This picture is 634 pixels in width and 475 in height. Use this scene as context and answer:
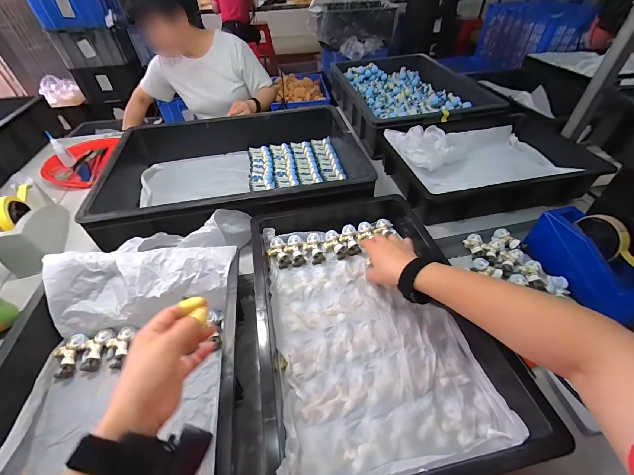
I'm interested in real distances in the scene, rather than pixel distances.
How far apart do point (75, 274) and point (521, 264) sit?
2.456 feet

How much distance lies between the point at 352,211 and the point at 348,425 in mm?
384

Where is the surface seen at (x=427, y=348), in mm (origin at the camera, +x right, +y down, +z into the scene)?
(159, 160, 418)

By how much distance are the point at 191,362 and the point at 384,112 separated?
852 mm

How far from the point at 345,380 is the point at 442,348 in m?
0.149

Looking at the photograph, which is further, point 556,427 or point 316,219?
point 316,219

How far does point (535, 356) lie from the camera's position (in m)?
0.292

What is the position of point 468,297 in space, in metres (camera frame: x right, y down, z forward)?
(0.178, 0.070, 0.341)

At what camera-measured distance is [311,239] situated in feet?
1.855

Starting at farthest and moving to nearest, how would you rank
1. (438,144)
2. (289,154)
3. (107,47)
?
1. (107,47)
2. (289,154)
3. (438,144)

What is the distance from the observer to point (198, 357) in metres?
0.326

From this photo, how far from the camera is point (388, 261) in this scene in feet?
1.415

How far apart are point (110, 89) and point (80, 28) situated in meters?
0.348

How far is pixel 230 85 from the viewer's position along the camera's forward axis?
1.109 metres

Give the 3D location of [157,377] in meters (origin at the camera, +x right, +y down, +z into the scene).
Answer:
(-0.136, 0.119, 0.249)

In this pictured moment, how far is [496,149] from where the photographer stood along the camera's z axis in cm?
77.3

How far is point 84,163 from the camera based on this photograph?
0.825 meters

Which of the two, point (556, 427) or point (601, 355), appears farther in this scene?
point (556, 427)

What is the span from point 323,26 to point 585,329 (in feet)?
6.760

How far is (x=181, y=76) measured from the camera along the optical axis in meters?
1.100

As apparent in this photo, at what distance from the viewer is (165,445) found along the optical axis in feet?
0.794

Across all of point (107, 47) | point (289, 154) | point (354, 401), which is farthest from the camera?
point (107, 47)

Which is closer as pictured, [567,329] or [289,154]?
[567,329]
